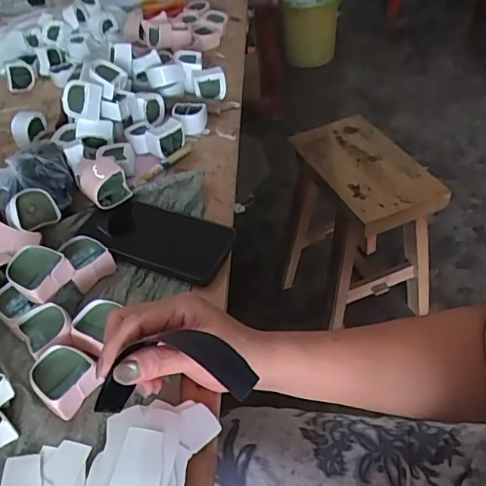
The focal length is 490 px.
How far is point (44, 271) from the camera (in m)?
0.429
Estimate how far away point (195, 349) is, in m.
0.314
